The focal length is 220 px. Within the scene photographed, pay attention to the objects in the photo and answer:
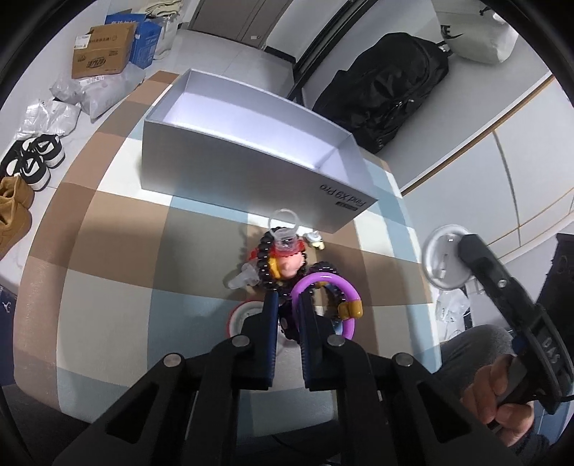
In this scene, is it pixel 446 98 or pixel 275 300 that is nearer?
pixel 275 300

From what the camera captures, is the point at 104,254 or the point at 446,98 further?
the point at 446,98

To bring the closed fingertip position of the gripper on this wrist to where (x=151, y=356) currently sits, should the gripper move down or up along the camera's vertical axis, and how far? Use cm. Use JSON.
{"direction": "down", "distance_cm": 2.9}

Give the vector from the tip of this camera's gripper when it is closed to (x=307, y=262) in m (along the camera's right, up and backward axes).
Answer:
(0.018, 0.020, -0.054)

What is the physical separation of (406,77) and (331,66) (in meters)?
0.886

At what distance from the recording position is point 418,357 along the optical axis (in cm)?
20.3

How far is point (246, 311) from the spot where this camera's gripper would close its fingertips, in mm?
29

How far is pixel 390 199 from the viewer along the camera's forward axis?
1.061ft

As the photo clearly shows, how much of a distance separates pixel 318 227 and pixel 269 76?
5.495 feet

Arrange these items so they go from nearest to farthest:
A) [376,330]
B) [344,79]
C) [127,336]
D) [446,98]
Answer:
[127,336] < [376,330] < [446,98] < [344,79]

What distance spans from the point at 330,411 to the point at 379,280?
0.144 metres

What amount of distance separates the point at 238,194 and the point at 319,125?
121 millimetres

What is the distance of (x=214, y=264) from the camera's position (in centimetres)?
14.4

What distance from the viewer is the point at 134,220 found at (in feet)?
0.410

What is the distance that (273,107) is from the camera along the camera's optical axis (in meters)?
0.181

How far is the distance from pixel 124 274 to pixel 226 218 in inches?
3.43

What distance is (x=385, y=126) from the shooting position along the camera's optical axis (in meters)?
0.441

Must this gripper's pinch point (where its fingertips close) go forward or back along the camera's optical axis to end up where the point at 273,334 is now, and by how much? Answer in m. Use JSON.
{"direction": "back", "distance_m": 0.048}

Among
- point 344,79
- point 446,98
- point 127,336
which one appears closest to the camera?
point 127,336

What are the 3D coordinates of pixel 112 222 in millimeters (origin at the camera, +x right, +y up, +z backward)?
(-118, 15, -115)

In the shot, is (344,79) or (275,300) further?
(344,79)

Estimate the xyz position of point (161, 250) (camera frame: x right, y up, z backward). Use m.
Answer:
(-0.081, -0.004, -0.128)

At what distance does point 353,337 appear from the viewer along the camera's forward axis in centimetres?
17.2

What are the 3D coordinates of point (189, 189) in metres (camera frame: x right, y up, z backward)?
(-0.070, 0.039, -0.144)

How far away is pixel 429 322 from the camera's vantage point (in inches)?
9.50

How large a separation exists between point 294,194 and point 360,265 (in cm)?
10.8

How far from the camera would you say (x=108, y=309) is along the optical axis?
94 mm
